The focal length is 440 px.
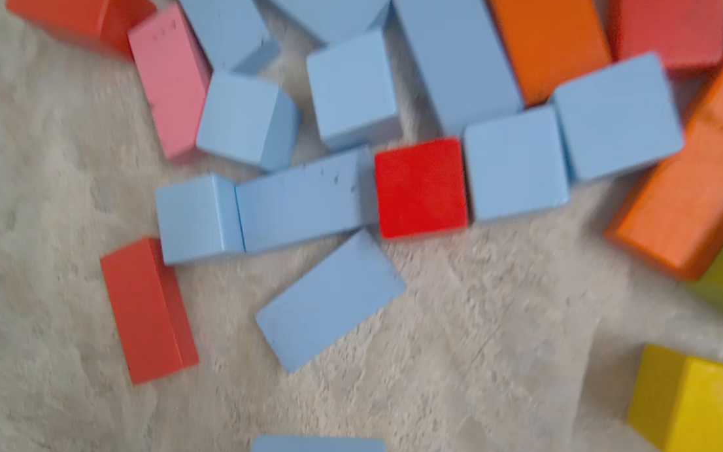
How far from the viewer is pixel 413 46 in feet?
0.558

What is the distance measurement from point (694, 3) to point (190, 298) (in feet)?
0.700

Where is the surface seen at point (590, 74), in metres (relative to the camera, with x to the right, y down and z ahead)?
(0.070, -0.043, 0.146)

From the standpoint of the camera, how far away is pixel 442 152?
153 mm

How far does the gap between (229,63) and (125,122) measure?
0.067 meters

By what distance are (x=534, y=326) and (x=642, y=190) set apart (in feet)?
0.184

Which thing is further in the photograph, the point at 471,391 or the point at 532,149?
the point at 471,391

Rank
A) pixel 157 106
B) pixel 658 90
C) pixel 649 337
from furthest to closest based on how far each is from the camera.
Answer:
pixel 157 106 → pixel 649 337 → pixel 658 90

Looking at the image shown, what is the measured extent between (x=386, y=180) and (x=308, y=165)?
0.122 ft

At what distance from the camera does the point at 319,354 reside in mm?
186

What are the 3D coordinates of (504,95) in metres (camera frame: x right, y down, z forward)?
(0.049, -0.042, 0.162)

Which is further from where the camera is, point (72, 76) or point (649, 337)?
point (72, 76)

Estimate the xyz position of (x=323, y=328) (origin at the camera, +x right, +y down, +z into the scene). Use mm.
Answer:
(-16, 39, 174)

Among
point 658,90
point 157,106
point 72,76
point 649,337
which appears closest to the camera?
point 658,90

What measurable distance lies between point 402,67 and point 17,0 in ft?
0.578

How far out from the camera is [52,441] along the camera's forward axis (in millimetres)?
210

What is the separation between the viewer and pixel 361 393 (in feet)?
0.596

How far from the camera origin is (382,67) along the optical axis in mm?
158

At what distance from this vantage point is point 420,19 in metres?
0.170

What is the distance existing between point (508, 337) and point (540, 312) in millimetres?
15

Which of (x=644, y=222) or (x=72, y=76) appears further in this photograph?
(x=72, y=76)

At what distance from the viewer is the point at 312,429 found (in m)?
0.185

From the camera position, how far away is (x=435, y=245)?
0.589 ft
